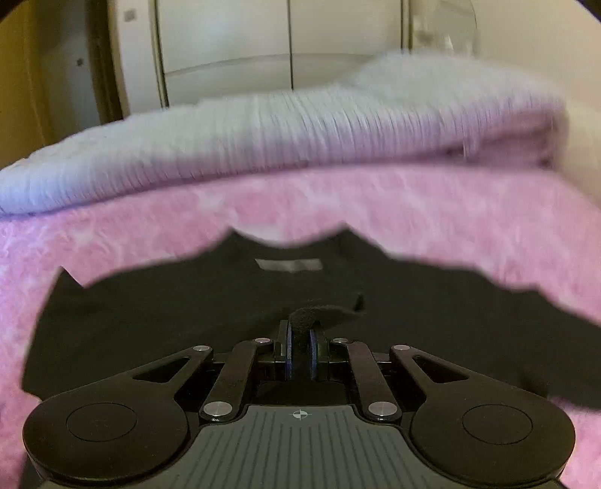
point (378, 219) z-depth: 16.0 inches
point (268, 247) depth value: 13.4 inches
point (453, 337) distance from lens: 9.3 inches
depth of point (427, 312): 10.4 inches
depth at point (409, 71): 24.3 inches
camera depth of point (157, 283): 11.9 inches
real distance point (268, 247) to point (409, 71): 26.7 inches
